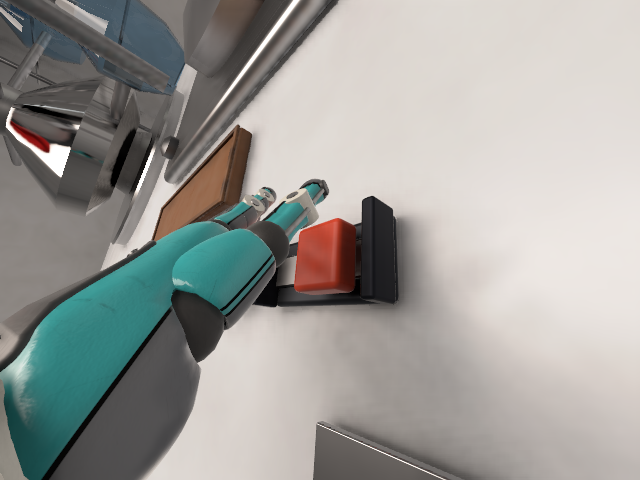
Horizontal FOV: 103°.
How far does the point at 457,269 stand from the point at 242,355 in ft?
0.625

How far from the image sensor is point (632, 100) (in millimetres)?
90

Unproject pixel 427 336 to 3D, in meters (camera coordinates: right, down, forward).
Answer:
(0.049, 0.044, 0.117)

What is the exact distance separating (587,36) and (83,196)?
1462 millimetres

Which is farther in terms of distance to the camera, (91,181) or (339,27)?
(91,181)

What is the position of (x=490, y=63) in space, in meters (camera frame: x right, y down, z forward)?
(0.088, -0.091, 0.133)

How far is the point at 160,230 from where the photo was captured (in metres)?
0.575

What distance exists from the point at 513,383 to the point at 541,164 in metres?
0.085

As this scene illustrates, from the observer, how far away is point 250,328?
8.94 inches

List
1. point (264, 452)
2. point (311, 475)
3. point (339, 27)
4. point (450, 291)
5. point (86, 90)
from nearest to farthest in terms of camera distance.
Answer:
point (450, 291) → point (311, 475) → point (264, 452) → point (339, 27) → point (86, 90)

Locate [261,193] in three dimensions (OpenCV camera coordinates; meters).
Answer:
(-0.029, -0.023, 0.127)

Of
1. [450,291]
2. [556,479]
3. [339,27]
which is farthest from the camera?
[339,27]

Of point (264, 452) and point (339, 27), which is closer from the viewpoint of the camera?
point (264, 452)

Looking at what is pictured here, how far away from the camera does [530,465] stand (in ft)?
0.272

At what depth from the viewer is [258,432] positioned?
181 millimetres

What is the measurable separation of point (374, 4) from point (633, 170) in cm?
24.4

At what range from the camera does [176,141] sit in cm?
64.8

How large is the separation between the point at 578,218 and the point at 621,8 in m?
0.086

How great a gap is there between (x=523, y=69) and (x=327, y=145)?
13.4cm

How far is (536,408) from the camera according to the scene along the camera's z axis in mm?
86

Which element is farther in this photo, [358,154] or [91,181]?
[91,181]

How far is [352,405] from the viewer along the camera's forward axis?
13.4 centimetres

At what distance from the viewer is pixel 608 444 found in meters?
0.073
